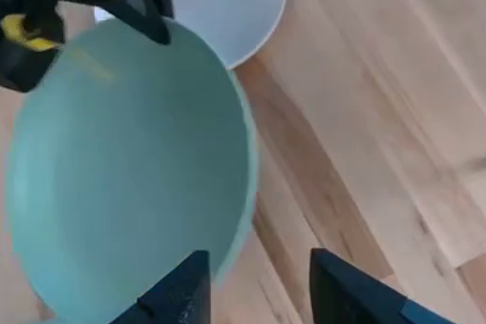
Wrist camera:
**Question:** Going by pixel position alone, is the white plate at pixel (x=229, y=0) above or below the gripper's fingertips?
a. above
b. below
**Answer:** a

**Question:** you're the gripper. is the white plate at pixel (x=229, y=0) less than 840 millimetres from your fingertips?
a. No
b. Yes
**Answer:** b

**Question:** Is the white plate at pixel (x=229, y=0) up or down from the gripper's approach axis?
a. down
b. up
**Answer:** b

